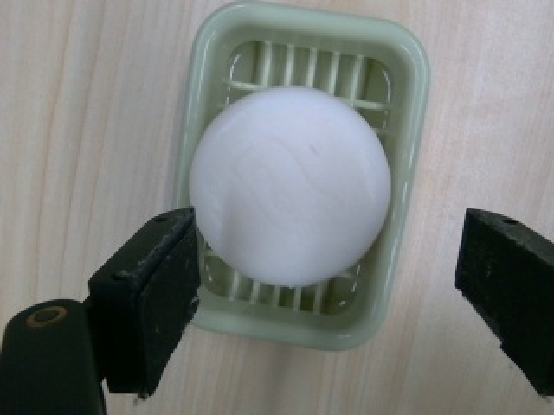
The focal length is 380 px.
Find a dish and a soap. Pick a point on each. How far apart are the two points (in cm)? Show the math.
Dish: at (409, 111), depth ≈ 13.1 cm
Soap: at (289, 184), depth ≈ 11.5 cm
Difference in the image plane ≈ 5.0 cm
Depth difference = 13.1 − 11.5 = 1.6 cm
Straight-line distance = √(difference in the image plane² + depth difference²) = √(5.0² + 1.6²) = 5.2 cm
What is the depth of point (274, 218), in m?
0.116
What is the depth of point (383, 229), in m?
0.136
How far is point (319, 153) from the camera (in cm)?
11.4
